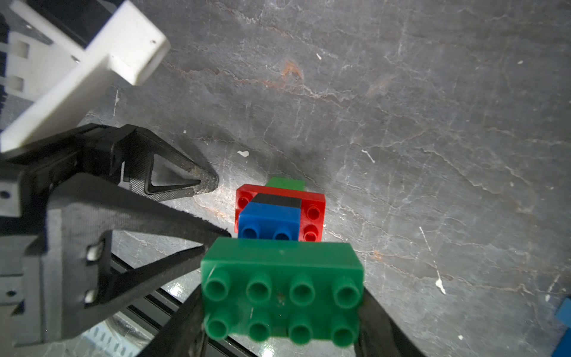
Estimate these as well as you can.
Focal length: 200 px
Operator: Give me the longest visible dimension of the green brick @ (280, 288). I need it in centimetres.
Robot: about 6.0 centimeters
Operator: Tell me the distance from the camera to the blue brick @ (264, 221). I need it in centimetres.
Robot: about 10.3 centimeters
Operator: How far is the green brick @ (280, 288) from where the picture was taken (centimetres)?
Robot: about 7.8 centimeters
